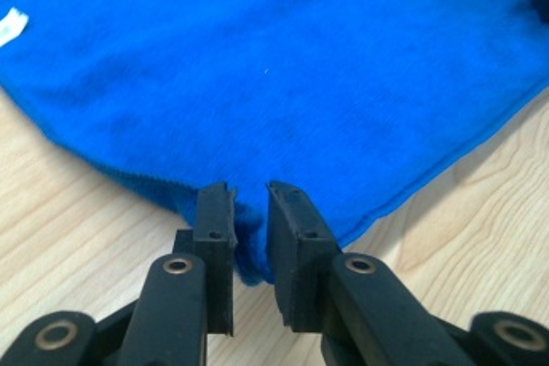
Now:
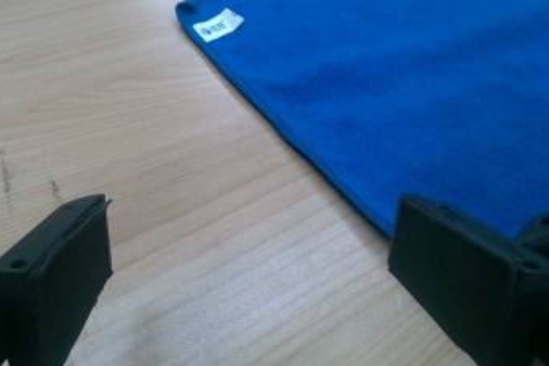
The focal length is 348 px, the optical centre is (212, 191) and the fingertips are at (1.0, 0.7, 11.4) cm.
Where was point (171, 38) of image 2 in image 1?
out of view
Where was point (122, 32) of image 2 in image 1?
out of view
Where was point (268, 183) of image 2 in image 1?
[53, 208]
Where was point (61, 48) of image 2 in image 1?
out of view
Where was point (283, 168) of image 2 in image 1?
[70, 187]
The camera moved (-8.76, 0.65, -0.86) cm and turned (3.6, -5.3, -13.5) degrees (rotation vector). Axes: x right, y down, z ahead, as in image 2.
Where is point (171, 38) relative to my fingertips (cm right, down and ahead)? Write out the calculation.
Same point in image 1: out of view, so can't triangulate
Depth by eye ≈ 24.3 cm
Right of the camera = (x - centre x) · depth / focal length = (171 - 212) · 24.3 / 348 = -2.9 cm
Down from the camera = (y - centre y) · depth / focal length = (38 - 191) · 24.3 / 348 = -10.7 cm
Offset = (right, down, depth) - fingertips = (-2.9, -10.7, 24.3) - (1.0, 0.7, 11.4) = (-3.9, -11.4, 12.9) cm
Between the fingers? no
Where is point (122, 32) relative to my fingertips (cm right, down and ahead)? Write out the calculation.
Same point in image 1: out of view, so can't triangulate
Depth by eye ≈ 24.6 cm
Right of the camera ≈ -6.5 cm
Down from the camera ≈ -11.3 cm
Offset = (right, down, depth) - fingertips = (-6.5, -11.3, 24.6) - (1.0, 0.7, 11.4) = (-7.5, -12.0, 13.2) cm
Between the fingers? no
